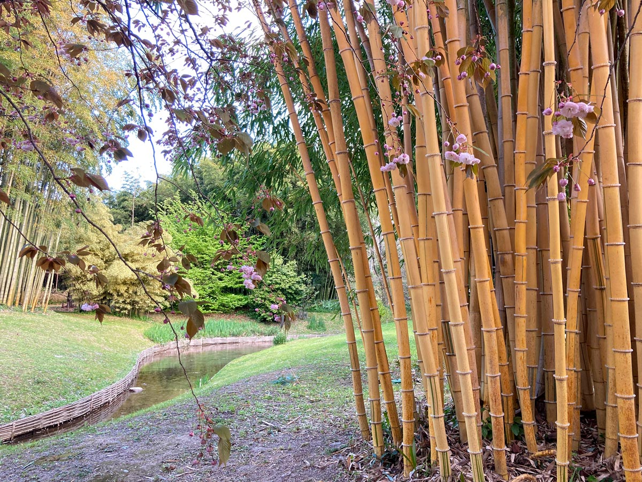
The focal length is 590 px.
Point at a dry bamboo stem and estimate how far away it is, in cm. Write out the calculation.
Pixel: (327, 247)
Edges: (260, 12), (369, 436)
Size in the image = sqrt((369 - 260)^2 + (436 - 12)^2) = 438 px
Real size ≈ 268.0 cm
Depth = focal length * real size / size in the image = 590 * 268.0 / 438 = 361.0 cm
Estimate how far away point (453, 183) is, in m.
3.323
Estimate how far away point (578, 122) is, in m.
2.601
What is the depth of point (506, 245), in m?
3.353
